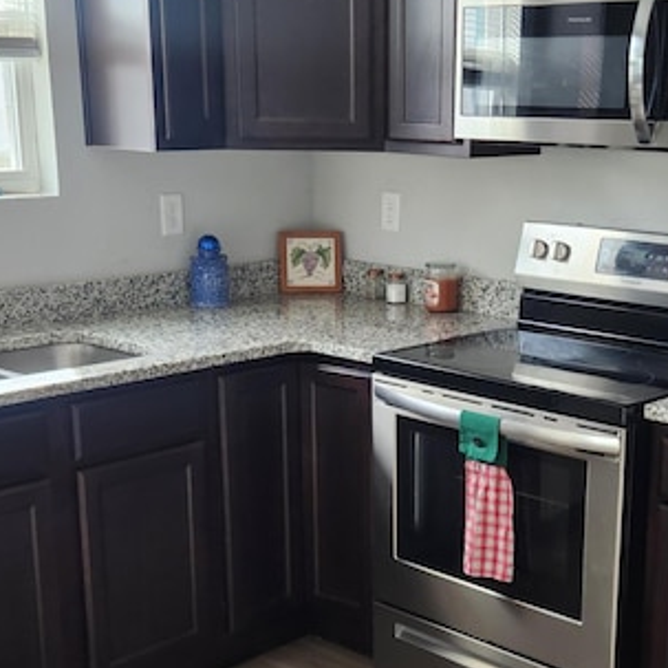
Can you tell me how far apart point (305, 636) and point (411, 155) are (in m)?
1.48

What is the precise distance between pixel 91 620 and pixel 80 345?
795 mm

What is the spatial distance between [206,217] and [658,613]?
1.97 metres

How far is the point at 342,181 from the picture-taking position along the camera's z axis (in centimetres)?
413

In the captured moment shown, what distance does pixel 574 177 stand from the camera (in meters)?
3.43

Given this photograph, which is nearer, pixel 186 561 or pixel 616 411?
pixel 616 411

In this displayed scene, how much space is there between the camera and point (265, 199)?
4114 millimetres

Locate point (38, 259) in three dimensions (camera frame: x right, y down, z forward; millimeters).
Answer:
(-815, -201, 3567)

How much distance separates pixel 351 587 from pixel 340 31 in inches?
60.8

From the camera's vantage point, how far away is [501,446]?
280 centimetres

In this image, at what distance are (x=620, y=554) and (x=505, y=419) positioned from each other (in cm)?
40

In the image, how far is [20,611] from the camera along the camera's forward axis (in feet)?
9.55

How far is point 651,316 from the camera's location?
315cm

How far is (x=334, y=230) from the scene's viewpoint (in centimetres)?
416

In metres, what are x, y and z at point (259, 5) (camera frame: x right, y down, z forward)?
(-0.20, -0.89, 3.54)

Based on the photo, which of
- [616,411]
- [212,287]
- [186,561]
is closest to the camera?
[616,411]

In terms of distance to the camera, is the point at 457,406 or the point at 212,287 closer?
the point at 457,406

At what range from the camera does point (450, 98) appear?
11.0ft

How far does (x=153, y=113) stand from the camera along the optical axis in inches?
135

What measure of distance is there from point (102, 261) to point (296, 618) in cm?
118

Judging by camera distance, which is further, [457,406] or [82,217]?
[82,217]

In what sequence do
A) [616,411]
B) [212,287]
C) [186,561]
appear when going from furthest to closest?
[212,287], [186,561], [616,411]

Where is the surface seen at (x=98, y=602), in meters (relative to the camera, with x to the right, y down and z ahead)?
(-0.58, 0.66, 3.06)
